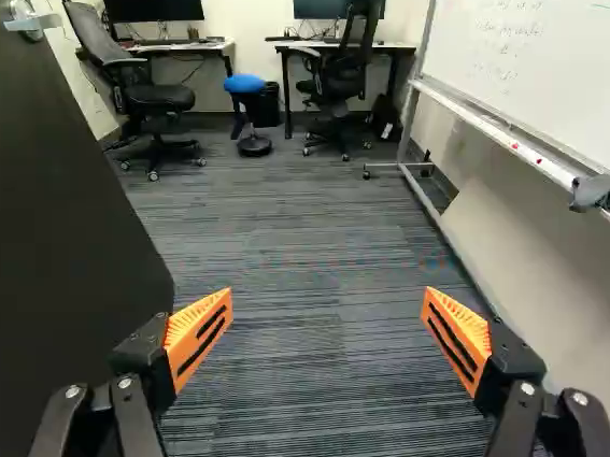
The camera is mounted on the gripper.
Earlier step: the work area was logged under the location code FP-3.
Query: What's the camera depth reading for the spot at column 553, row 247?
Result: around 82.6 cm
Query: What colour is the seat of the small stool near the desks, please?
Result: Bright blue
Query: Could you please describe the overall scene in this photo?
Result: This is an indoor office space with desks, monitors and chairs along the far wall. A wheeled whiteboard stands on the right, and a dark panel with a metal handle is on the left. Two gripper fingers reach into the view from the bottom corners.
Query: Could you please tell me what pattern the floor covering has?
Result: It has a pattern of fine, uneven stripes.
Query: Determine the distance from the door at pixel column 53, row 237 to the spot at column 274, row 152.
Result: around 200.7 cm
Query: Compare the door at pixel column 53, row 237 with the spot at column 274, row 152: which one is closer to the camera?
Result: the door at pixel column 53, row 237
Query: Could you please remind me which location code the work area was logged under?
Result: FP-3
